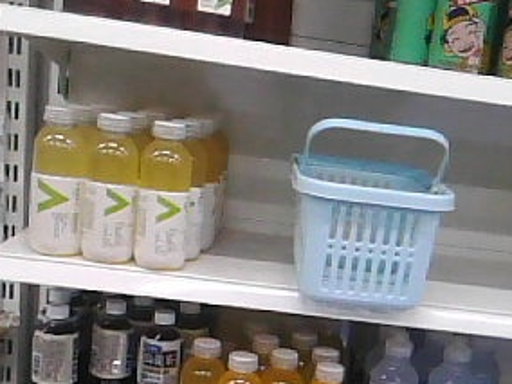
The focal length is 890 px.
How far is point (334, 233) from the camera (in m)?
1.057
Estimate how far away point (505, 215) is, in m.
1.476
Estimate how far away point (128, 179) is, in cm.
109.7
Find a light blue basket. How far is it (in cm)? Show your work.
Location: (368, 213)
Endpoints: (298, 213), (440, 213)
Span in pixels = 440 - 298 = 142 px
True span ≈ 17.0 cm
Depth = focal length × true span / span in pixels = 890 × 17.0 / 142 = 106.5 cm
